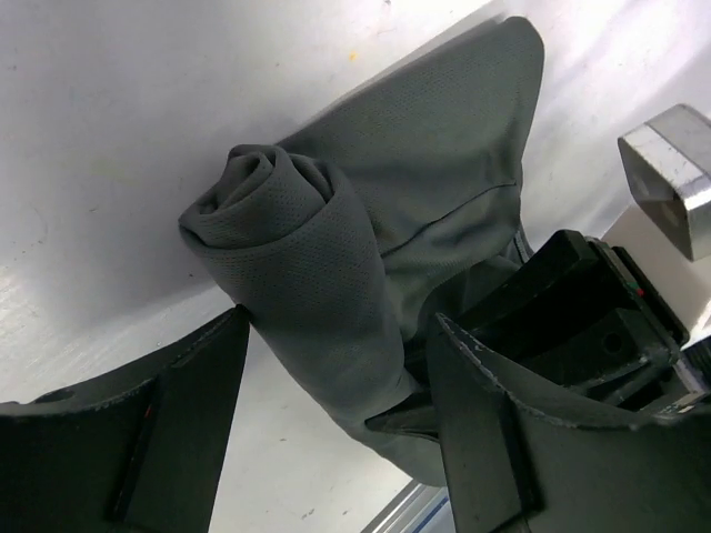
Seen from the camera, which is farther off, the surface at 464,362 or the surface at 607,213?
It's the surface at 607,213.

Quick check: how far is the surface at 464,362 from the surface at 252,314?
74 millimeters or so.

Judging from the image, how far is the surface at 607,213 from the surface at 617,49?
approx 137 millimeters

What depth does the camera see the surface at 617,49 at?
Roughly 249 millimeters from the viewpoint.

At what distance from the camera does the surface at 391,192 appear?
The camera is 180 millimeters from the surface at 391,192.

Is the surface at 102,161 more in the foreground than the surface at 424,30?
Yes

